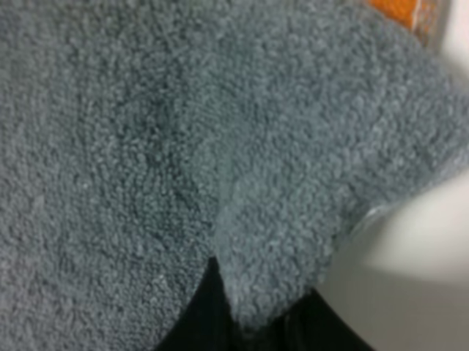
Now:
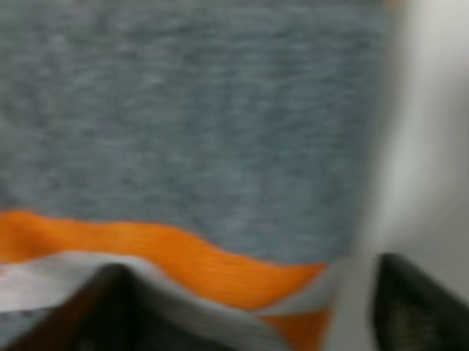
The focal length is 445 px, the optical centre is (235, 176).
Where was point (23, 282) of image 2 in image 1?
out of view
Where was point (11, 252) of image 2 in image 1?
out of view
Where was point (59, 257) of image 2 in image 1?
out of view
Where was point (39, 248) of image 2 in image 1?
out of view
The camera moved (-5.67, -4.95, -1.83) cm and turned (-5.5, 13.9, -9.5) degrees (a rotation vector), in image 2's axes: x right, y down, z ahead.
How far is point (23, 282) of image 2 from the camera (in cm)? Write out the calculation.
In image 1: out of view, so can't triangulate
Estimated depth ≈ 10.7 cm
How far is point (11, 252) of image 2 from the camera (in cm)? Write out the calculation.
In image 1: out of view, so can't triangulate
Estimated depth ≈ 10.6 cm
